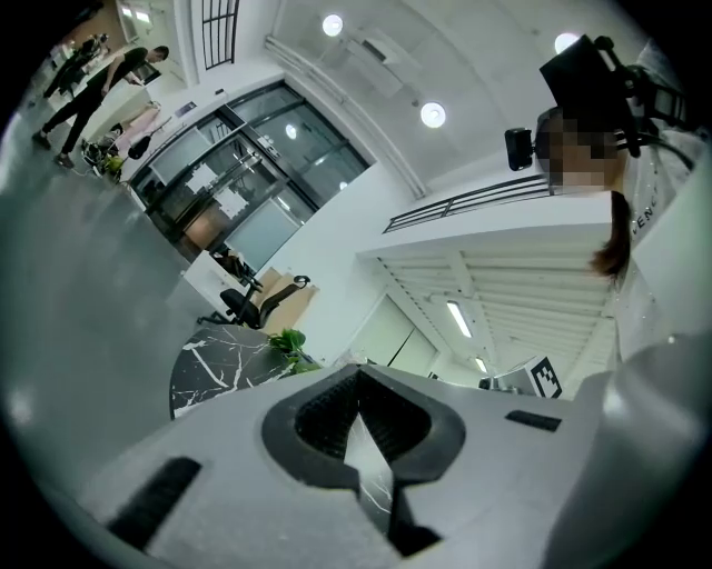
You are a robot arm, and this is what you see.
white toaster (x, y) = Not found
sensor-to-spot at (404,147) distance = 3.35 meters
depth reading for the spot at (277,389) = 0.07 meters
table pixel = (217,361)
